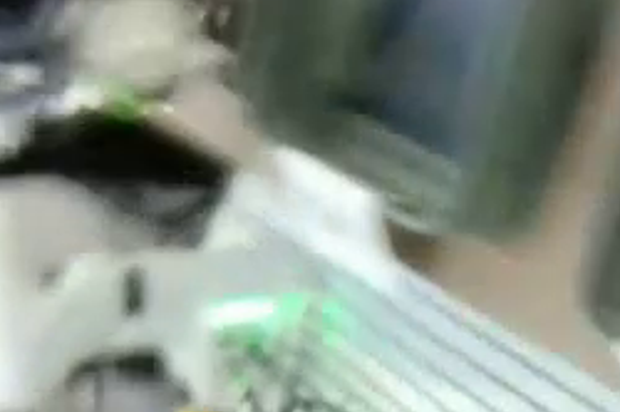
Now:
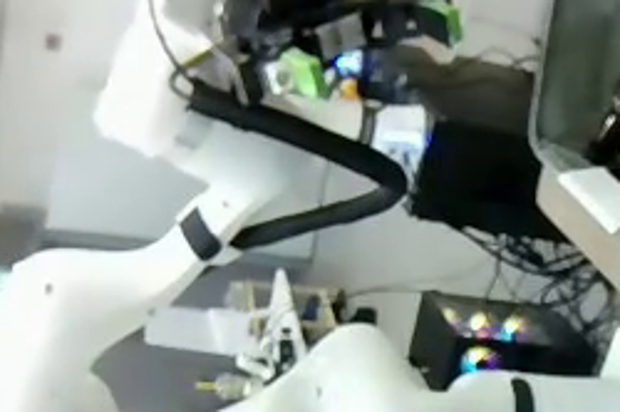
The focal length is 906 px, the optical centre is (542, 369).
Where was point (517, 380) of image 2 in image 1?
[130, 254]
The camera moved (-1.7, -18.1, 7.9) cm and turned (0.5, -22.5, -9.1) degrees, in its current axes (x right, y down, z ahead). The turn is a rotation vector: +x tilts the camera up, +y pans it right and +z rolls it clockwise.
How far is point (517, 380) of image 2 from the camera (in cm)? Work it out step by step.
In image 1: (130, 254)
Lens distortion: too large to triangulate
Depth by eye ≈ 100.9 cm
